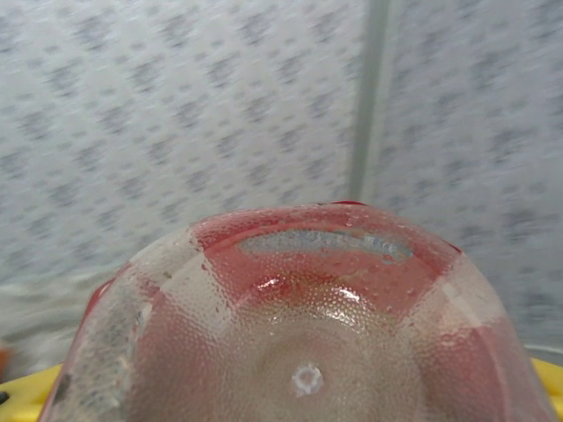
Find the distance between the spot at pixel (506, 42) and the camera.
Answer: About 37.3cm.
The spot at pixel (441, 22): less than 80cm from camera?
Answer: Yes.
For this image, determine the depth of the spot at pixel (40, 390).
Answer: About 6.6cm.
Using depth, how far is the spot at pixel (40, 390) from the spot at pixel (128, 29)?
Answer: 58.2cm or so.
Find the distance between the spot at pixel (25, 149) and the camera.
Answer: Looks like 59.8cm.
How much distance separates the camera from the spot at pixel (521, 327)?
Answer: Somewhere near 40.2cm.
